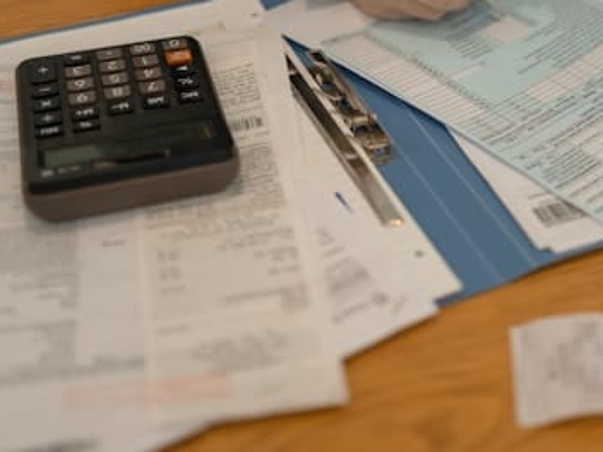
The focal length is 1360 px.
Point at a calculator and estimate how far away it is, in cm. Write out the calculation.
Position in the image: (120, 129)
Edge pixels: (21, 141), (223, 117)
Apparent size = √((223 - 21)² + (141 - 117)²) = 203 px
Real size ≈ 9.0 cm
Depth = focal length · real size / apparent size = 1360 · 9.0 / 203 = 60.3 cm
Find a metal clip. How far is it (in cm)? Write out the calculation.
Position in the image: (350, 108)
Edge pixels: (309, 50), (388, 161)
Apparent size = √((388 - 309)² + (161 - 50)²) = 136 px
Real size ≈ 6.6 cm
Depth = focal length · real size / apparent size = 1360 · 6.6 / 136 = 66.0 cm
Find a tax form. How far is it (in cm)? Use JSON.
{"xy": [590, 83], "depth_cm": 68.3}
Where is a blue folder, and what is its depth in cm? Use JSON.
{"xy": [447, 178], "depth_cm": 62.3}
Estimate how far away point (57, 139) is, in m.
0.593
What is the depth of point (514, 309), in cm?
56.5
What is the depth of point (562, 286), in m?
0.578
